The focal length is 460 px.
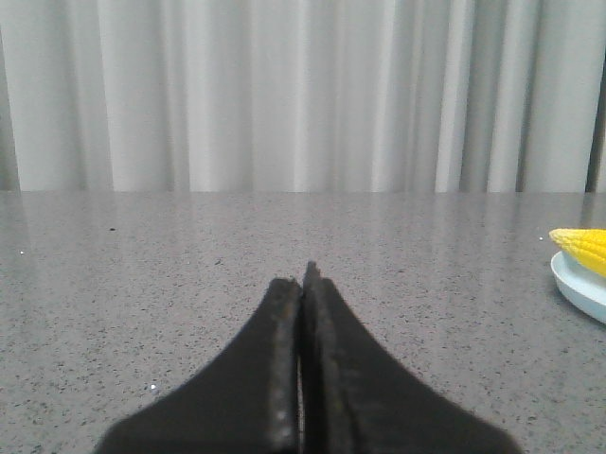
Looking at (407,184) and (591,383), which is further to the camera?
(407,184)

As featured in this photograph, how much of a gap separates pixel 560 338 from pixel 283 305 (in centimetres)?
30.3

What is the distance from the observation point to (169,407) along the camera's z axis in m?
0.06

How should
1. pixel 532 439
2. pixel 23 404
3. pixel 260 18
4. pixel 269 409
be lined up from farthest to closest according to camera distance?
pixel 260 18 > pixel 23 404 > pixel 532 439 > pixel 269 409

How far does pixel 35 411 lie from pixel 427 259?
1.177 ft

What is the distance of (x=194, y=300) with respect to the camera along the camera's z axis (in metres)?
0.39

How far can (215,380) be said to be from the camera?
72 mm

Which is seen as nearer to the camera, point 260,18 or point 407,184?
point 260,18

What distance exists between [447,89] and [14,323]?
652 millimetres

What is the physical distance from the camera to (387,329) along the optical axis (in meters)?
0.34

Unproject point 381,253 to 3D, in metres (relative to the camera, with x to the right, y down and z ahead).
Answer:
(0.082, 0.051, 0.495)

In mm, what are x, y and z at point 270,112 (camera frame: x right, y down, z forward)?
(-55, -153, 756)

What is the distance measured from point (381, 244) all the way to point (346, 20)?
38.3cm

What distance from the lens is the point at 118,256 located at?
487mm

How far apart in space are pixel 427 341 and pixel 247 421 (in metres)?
0.29

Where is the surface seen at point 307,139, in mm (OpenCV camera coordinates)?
(6, -108, 754)

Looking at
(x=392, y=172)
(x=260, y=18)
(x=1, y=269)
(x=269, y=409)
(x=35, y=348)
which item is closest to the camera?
(x=269, y=409)

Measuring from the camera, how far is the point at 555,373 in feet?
0.96

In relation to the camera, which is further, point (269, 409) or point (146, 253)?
point (146, 253)

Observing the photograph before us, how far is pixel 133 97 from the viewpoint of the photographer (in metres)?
0.75

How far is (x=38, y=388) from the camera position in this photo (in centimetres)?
27.9

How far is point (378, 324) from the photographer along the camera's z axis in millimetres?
350

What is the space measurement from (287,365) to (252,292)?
13.06 inches
